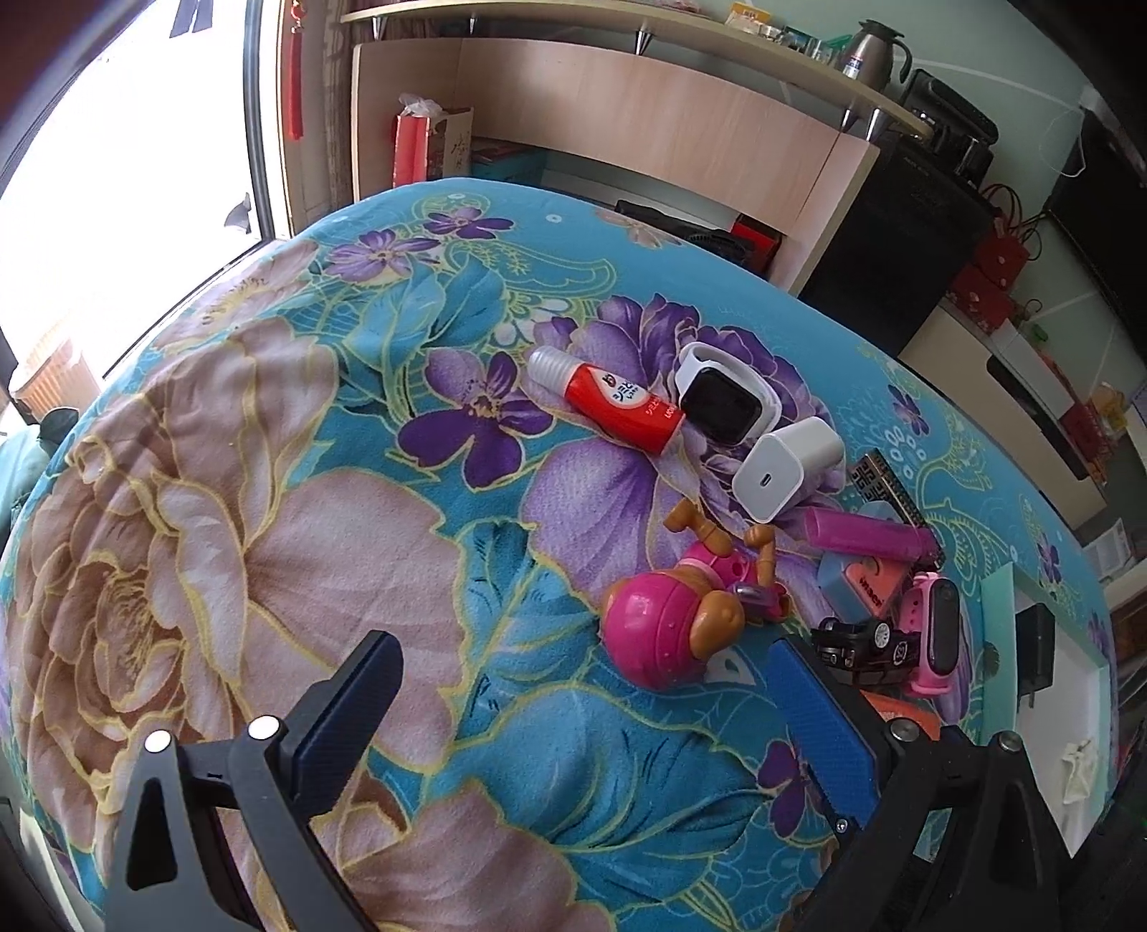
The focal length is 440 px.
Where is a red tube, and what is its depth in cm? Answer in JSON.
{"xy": [635, 416], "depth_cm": 18.6}
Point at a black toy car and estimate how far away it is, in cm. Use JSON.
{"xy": [869, 652], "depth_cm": 13.7}
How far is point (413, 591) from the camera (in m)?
0.142
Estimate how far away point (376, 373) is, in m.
0.176
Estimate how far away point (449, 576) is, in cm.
14.7
